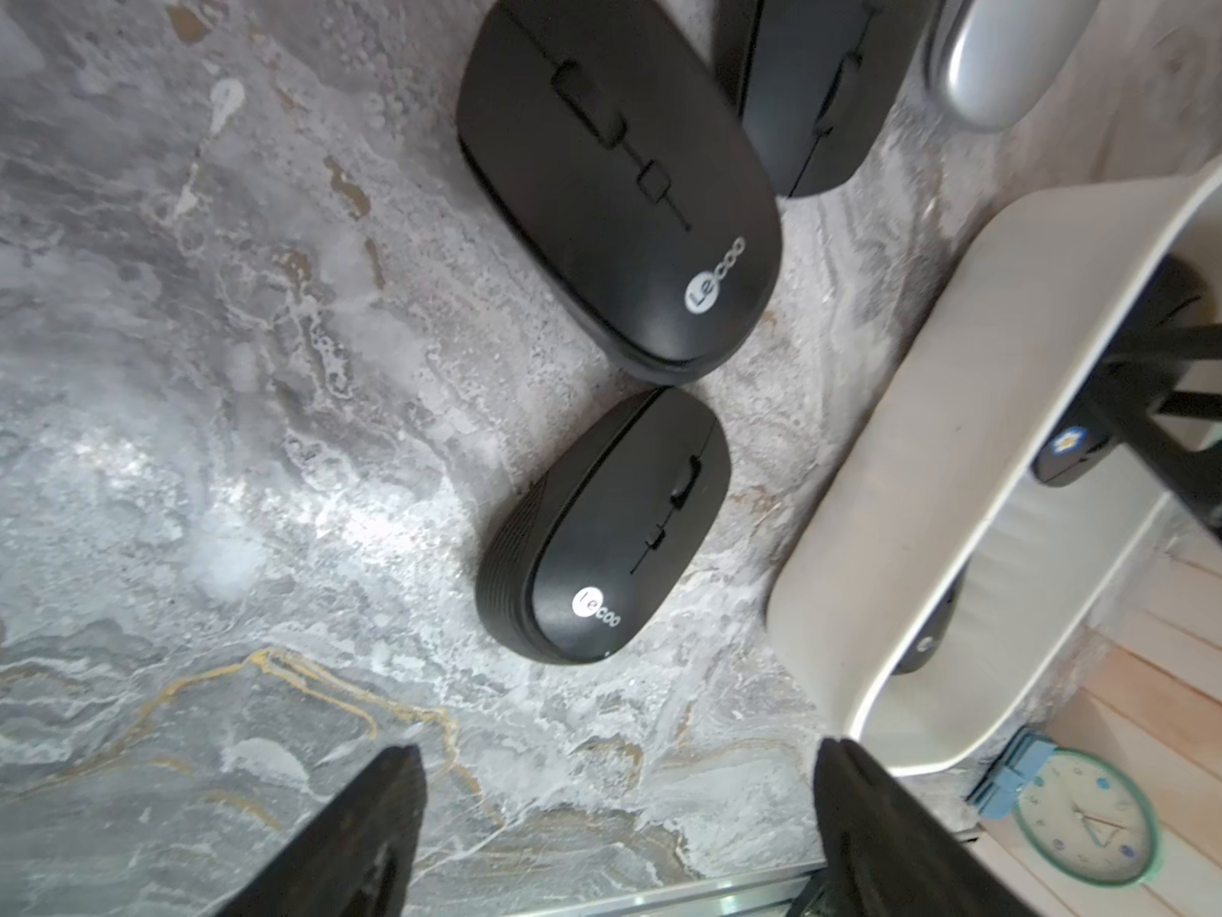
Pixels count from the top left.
How much length does the small black mouse near (x=593, y=545) have? A rough figure will do.
Answer: 9 cm
